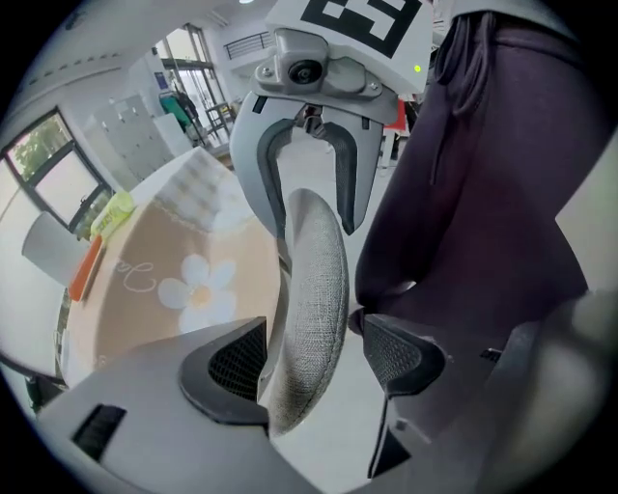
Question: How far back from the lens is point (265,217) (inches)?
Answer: 4.2

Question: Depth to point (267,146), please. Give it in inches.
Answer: 3.1

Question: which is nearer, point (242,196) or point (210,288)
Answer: point (210,288)

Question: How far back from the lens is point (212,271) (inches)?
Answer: 11.3

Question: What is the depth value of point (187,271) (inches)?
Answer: 10.0

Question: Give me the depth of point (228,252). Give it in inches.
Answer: 12.3

